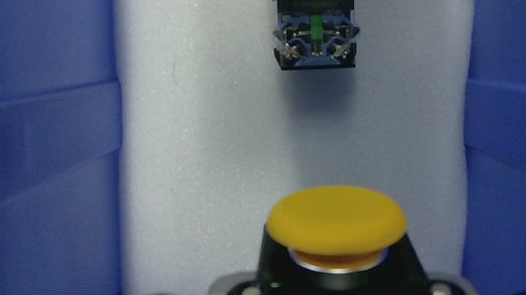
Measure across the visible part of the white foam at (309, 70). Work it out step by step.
Real size ≈ 16.8 cm
Endpoints: (120, 70), (466, 70)
Apparent size = 466 - 120 = 346 px
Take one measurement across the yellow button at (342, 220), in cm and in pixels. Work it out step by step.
Real size ≈ 3.9 cm
Endpoints: (267, 220), (405, 220)
Apparent size = 405 - 267 = 138 px
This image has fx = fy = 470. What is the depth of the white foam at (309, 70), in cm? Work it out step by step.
Distance from the camera = focal length · real size / apparent size = 470 · 16.8 / 346 = 22.8 cm
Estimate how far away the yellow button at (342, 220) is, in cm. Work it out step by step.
Distance from the camera = focal length · real size / apparent size = 470 · 3.9 / 138 = 13.3 cm
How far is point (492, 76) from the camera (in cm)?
21.1
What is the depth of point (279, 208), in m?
0.139
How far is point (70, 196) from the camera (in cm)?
18.2
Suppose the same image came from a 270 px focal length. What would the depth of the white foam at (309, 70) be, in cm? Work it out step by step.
Distance from the camera = focal length · real size / apparent size = 270 · 16.8 / 346 = 13.1 cm
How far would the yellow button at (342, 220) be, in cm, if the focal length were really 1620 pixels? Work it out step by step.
Distance from the camera = focal length · real size / apparent size = 1620 · 3.9 / 138 = 45.8 cm
